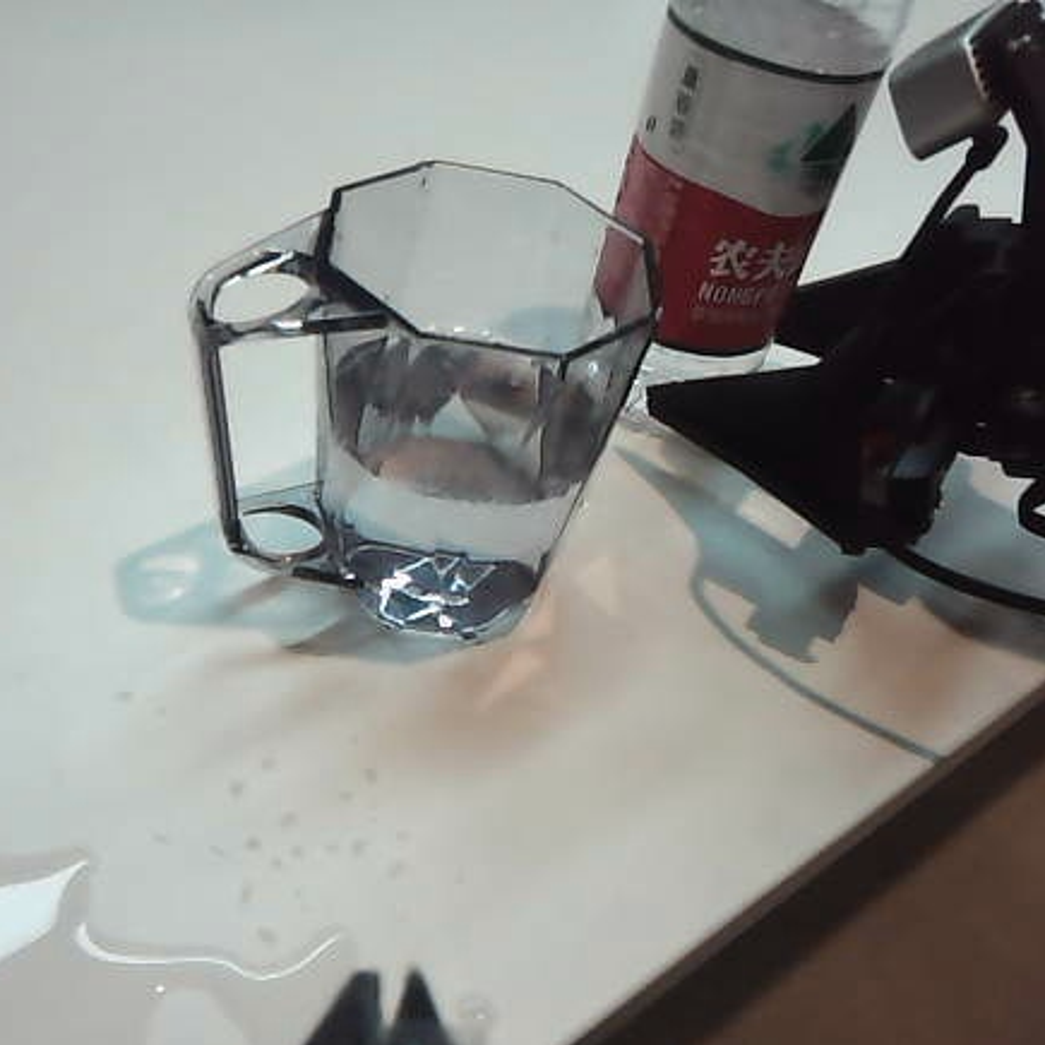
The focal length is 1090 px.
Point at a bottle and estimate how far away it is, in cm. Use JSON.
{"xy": [765, 85], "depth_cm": 30.3}
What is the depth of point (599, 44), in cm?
63.5
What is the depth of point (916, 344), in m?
0.300
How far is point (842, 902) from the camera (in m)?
1.126
